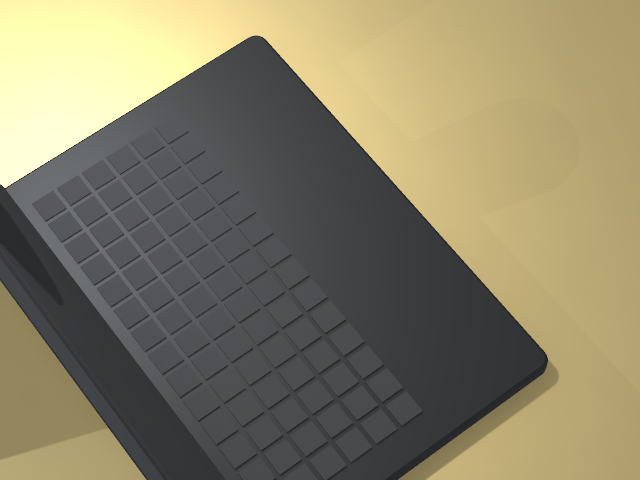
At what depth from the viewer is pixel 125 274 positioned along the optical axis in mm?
1021

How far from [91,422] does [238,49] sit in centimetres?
27.7

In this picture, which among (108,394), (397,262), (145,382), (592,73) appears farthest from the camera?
(592,73)

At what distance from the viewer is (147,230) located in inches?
40.76

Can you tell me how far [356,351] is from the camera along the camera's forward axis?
995 mm

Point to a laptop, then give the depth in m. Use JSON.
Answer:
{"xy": [254, 288], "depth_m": 1.015}

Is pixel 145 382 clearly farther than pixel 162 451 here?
Yes

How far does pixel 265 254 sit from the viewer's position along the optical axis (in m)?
1.026

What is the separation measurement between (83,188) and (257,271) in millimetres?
129

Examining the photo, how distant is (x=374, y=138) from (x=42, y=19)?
249 mm

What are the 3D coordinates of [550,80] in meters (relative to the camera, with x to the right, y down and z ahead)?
(0.155, -0.108, 1.099)

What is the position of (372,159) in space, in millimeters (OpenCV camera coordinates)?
(34, -52, 1060)

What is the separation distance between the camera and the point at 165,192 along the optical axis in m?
1.048

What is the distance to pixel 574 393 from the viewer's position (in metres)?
0.992

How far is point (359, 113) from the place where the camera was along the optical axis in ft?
3.573

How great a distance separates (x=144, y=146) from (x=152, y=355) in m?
0.150

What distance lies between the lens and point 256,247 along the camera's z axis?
40.53 inches

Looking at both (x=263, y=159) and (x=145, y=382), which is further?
(x=263, y=159)
